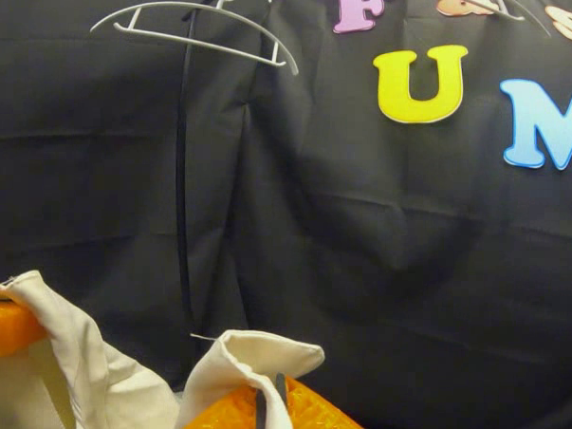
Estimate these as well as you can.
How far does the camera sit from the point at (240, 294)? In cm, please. 93.6 cm
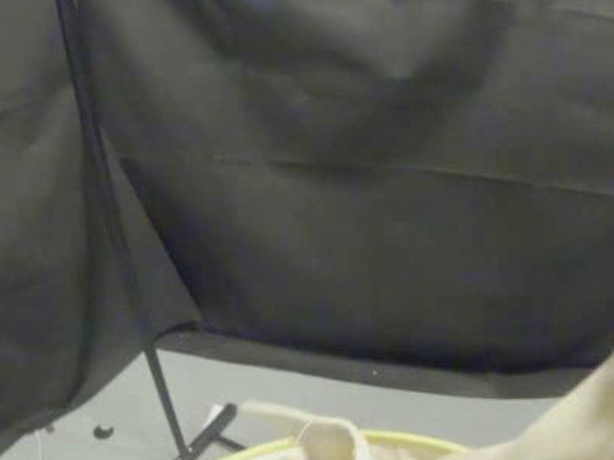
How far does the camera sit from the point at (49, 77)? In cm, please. 78.0 cm
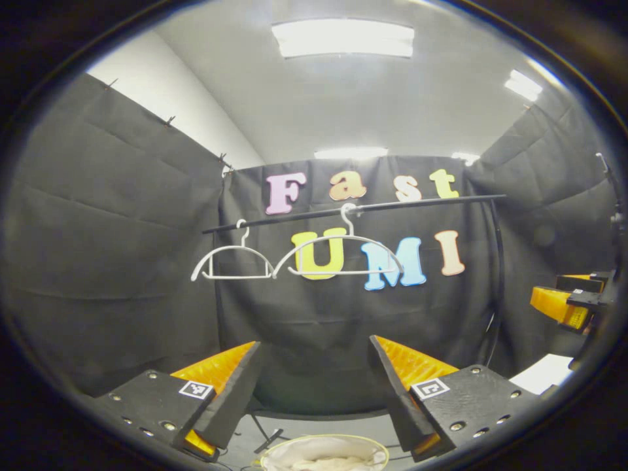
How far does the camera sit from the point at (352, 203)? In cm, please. 131.5 cm
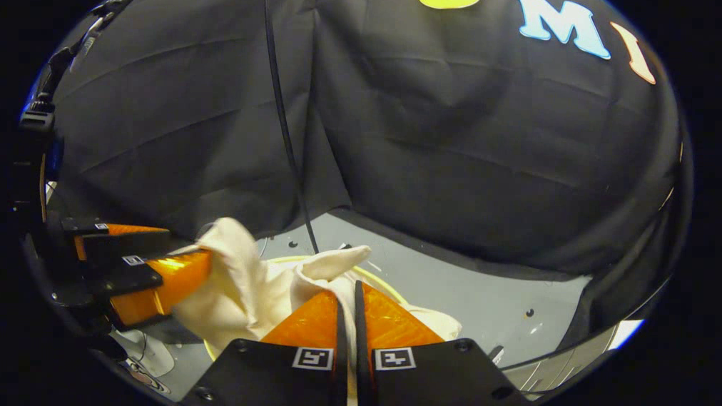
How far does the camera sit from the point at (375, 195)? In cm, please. 92.8 cm
